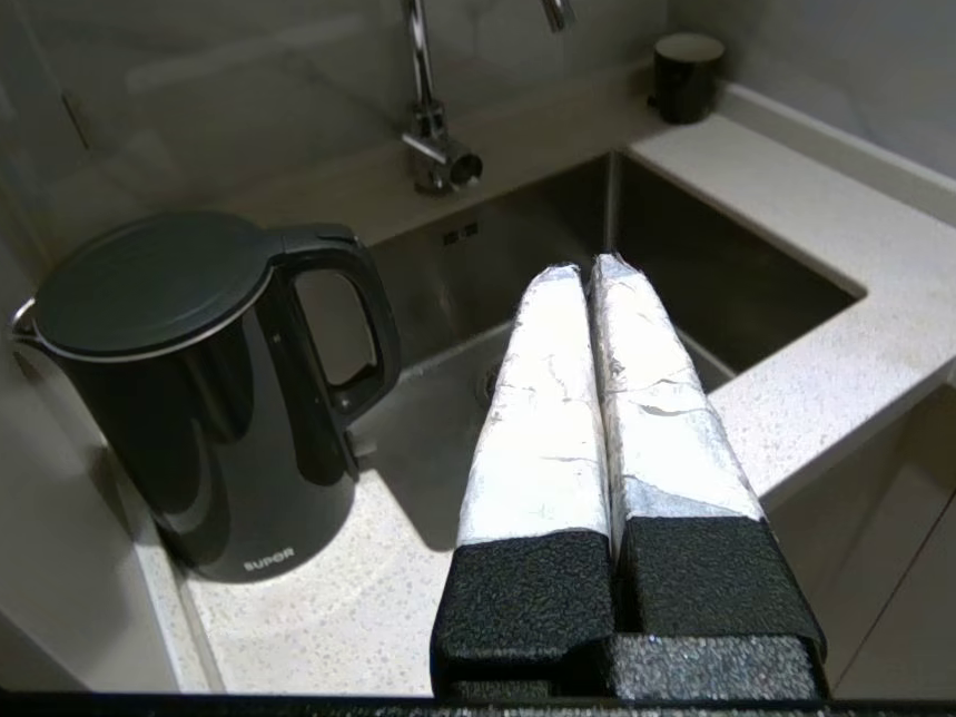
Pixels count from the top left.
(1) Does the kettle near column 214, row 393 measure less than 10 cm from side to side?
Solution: No
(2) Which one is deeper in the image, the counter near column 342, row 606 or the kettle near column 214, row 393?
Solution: The counter, by depth.
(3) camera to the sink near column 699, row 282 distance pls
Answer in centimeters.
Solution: Close to 94.6 cm.
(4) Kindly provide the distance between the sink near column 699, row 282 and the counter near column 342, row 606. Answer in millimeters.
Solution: Around 623 mm, point to point.
